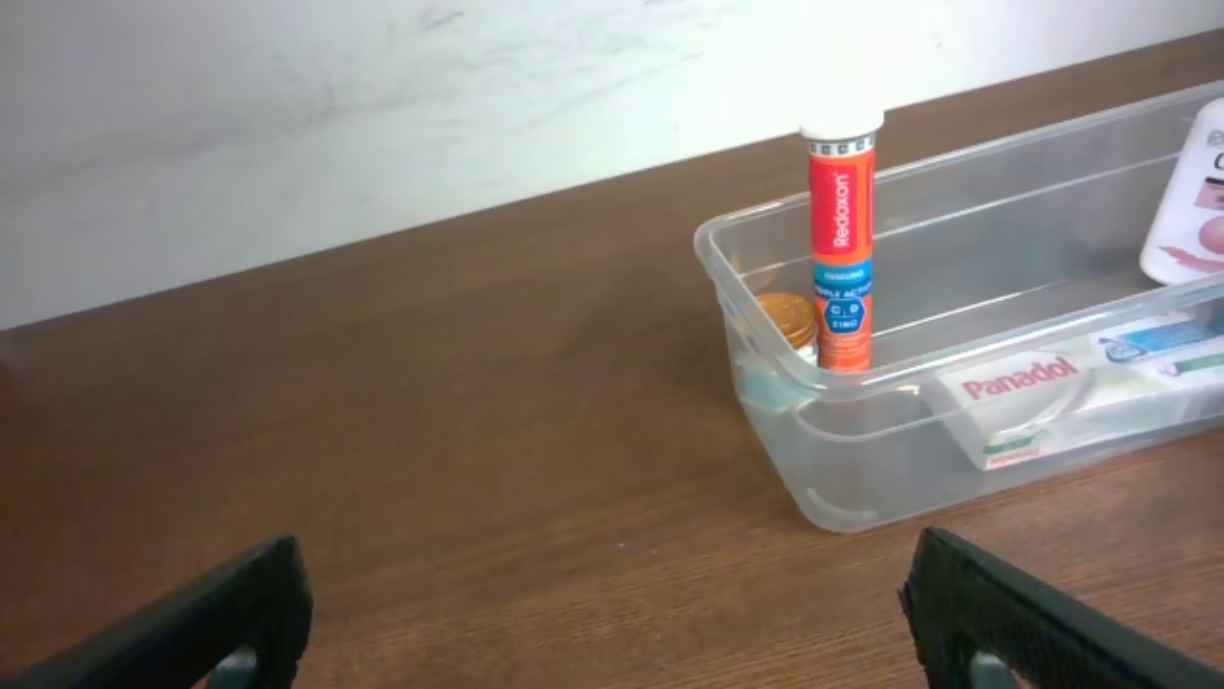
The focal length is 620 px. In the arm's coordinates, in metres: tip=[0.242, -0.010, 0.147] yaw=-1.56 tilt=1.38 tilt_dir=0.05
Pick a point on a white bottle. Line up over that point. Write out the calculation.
White bottle: at (1182, 249)
Spot straight below the gripper: below the picture
Error right in the picture ≈ 0.285 m
Error up in the picture ≈ 0.238 m
Picture right, in the arm's axes = (cos(yaw), sin(yaw)) = (cos(-1.56), sin(-1.56)) = (0.011, -1.000)
Picture up, in the arm's axes = (-sin(yaw), cos(yaw)) = (1.000, 0.011)
Move = error right · picture right + error up · picture up = 0.285 · (0.011, -1.000) + 0.238 · (1.000, 0.011) = (0.241, -0.282) m
Goal = tip + move = (0.242, -0.010) + (0.241, -0.282) = (0.483, -0.292) m
Length of the move = √(0.241² + (-0.282)²) = 0.371 m
Lined up before the move (within 0.02 m)? 0.371 ≥ 0.02, so no
